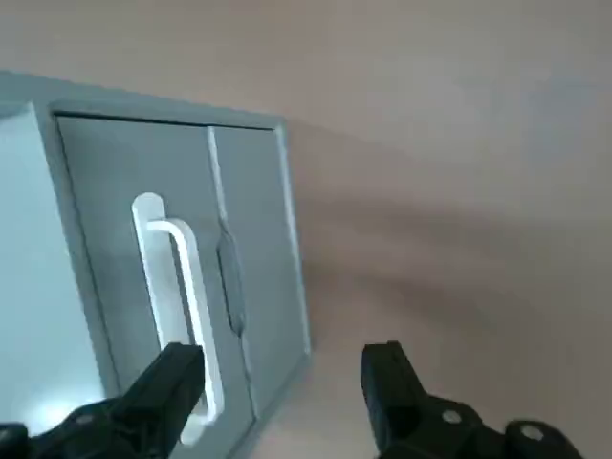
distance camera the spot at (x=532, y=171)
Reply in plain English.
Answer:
About 403 millimetres from the camera.
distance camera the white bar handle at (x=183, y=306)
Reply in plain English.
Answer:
About 296 millimetres from the camera.
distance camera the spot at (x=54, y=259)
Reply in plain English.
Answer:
About 221 millimetres from the camera.
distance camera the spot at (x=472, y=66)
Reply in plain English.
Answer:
About 401 millimetres from the camera.
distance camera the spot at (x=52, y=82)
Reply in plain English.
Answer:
About 208 millimetres from the camera.
